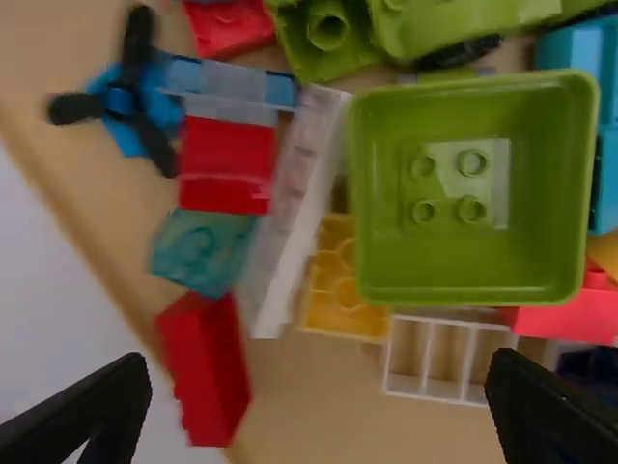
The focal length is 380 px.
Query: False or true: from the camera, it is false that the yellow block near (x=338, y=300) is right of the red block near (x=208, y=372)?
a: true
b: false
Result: b
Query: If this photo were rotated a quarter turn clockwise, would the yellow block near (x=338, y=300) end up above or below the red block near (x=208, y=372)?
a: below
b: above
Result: a
